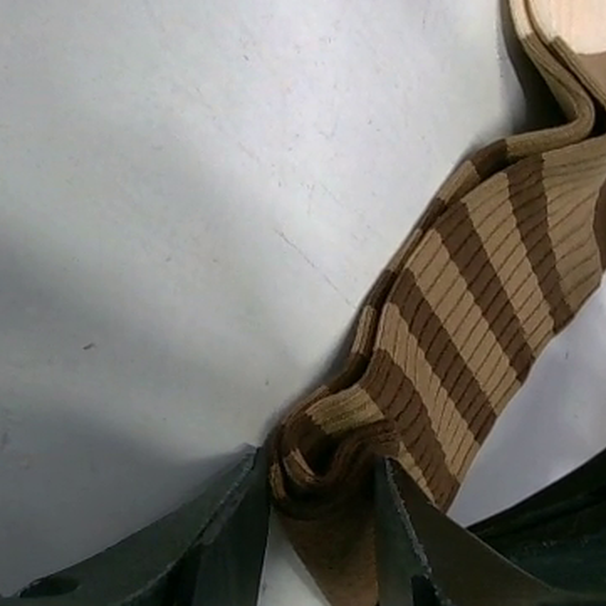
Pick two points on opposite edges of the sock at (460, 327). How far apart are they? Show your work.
Real span: about 15.0 cm
Opposite edges: (311, 572), (604, 94)
Span in pixels = sqrt((604 - 311)^2 + (572 - 94)^2) = 561 px
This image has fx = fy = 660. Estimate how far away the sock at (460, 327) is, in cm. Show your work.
Distance from the camera = focal length * real span / span in pixels = 660 * 15.0 / 561 = 17.6 cm
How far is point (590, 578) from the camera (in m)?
0.18
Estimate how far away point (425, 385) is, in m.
0.18
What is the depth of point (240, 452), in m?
0.15
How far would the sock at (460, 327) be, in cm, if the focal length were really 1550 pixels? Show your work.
Distance from the camera = focal length * real span / span in pixels = 1550 * 15.0 / 561 = 41.4 cm
